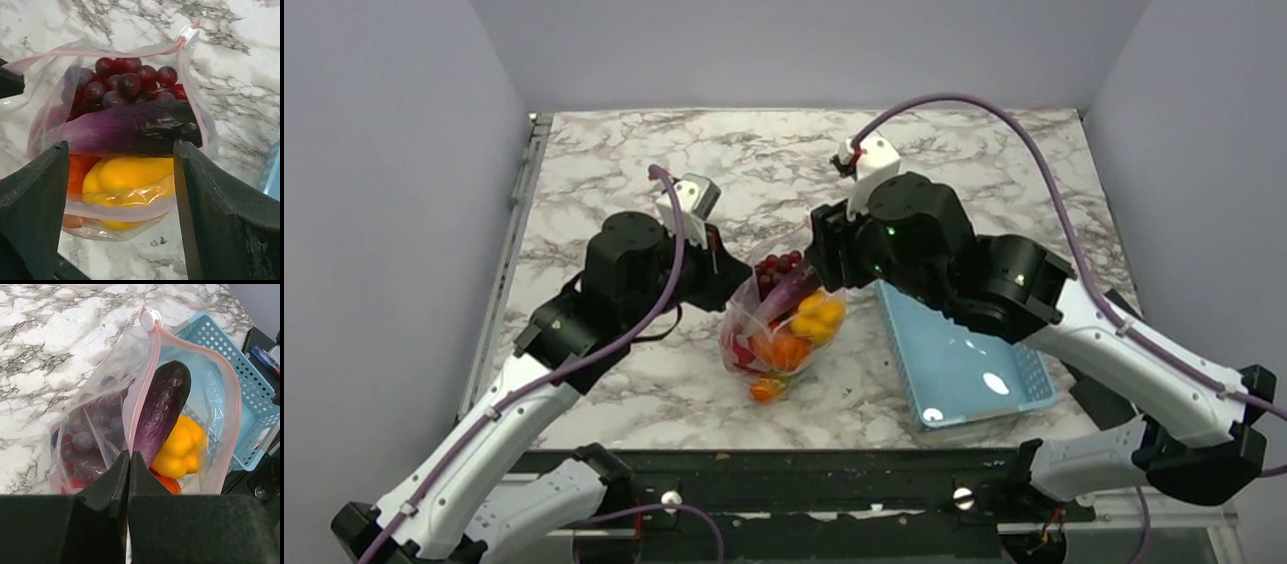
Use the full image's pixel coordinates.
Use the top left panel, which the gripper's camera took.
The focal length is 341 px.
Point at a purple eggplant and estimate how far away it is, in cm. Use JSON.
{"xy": [134, 127], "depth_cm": 25.5}
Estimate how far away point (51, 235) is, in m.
0.117
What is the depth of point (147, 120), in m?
0.253
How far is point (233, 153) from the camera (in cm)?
45.8
